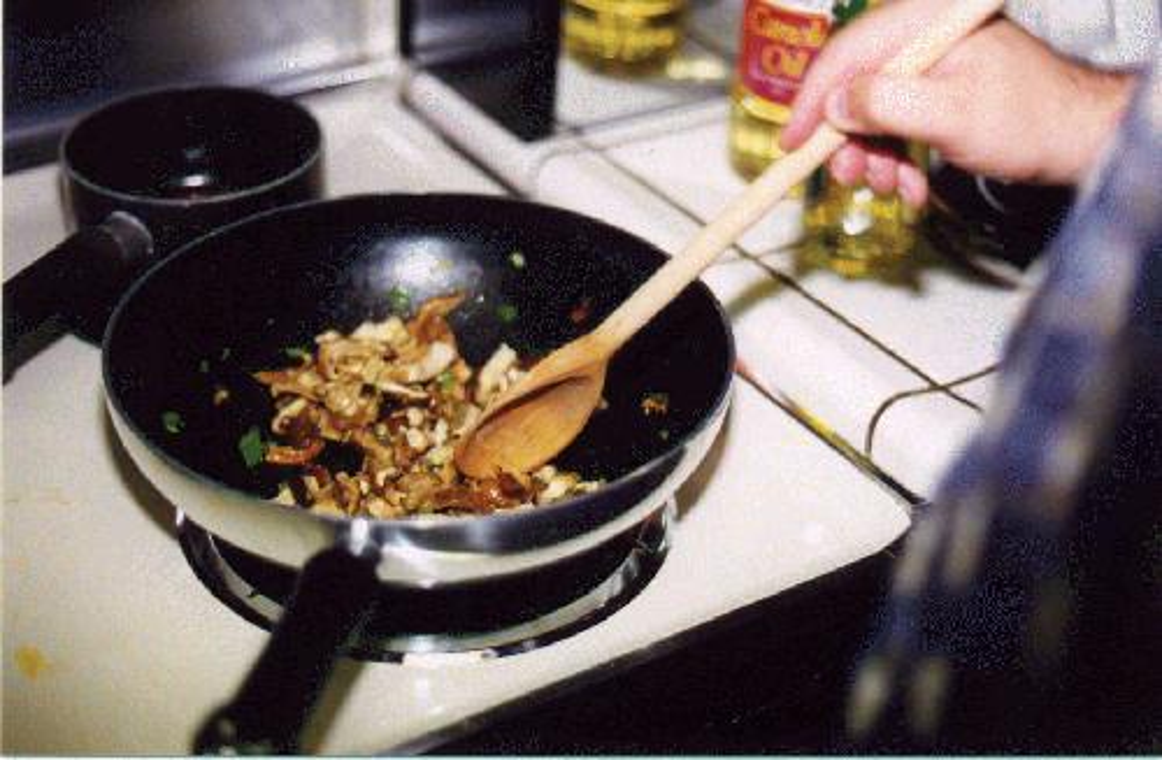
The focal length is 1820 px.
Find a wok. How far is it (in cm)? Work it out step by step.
Pixel: (359, 284)
Edge pixels: (140, 465), (721, 312)
Span in the image = √((721 − 140)² + (465 − 312)²) = 601 px
Real span ≈ 30.5 cm
Distance = focal length × real span / span in the image = 1820 × 30.5 / 601 = 92.4 cm
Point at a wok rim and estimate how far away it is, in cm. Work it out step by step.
Pixel: (421, 519)
Edge pixels: (101, 356), (728, 393)
Span in the image = √((728 − 101)² + (393 − 356)²) = 628 px
Real span ≈ 25.7 cm
Distance = focal length × real span / span in the image = 1820 × 25.7 / 628 = 74.5 cm
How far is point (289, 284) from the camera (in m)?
0.970
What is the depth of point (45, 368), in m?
0.972
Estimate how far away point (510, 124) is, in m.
1.183
